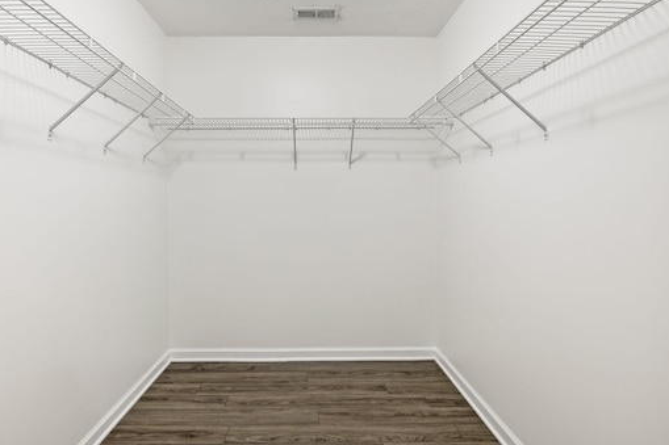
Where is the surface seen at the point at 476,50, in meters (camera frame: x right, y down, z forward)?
(0.85, -1.05, 2.38)

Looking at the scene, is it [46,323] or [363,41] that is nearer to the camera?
[46,323]

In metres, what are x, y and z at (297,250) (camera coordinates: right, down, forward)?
(-0.30, 0.22, 3.09)

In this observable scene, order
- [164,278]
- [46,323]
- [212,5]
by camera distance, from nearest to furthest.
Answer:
[46,323], [212,5], [164,278]

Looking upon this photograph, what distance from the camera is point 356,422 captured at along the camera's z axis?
2.24 metres

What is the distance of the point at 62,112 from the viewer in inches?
66.5

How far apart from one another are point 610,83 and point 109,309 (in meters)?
2.51

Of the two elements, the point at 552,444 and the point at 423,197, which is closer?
the point at 552,444

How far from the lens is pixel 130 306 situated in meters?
2.38

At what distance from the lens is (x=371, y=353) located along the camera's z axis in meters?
3.15

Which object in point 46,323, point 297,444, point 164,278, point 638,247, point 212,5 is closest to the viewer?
point 638,247

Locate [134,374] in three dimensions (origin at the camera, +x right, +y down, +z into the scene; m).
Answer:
(-1.30, 0.99, 2.47)

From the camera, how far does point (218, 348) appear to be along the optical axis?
3.08m

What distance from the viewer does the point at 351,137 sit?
9.60ft

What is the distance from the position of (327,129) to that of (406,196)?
82 centimetres

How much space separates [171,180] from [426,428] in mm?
2455

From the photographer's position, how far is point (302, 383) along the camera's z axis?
2691 millimetres

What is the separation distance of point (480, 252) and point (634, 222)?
1.15m

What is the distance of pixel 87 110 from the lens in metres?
1.88

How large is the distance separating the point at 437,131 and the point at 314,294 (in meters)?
1.61

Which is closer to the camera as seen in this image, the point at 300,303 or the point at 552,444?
the point at 552,444

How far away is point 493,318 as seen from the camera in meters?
2.25

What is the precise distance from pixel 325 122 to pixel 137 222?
1552mm
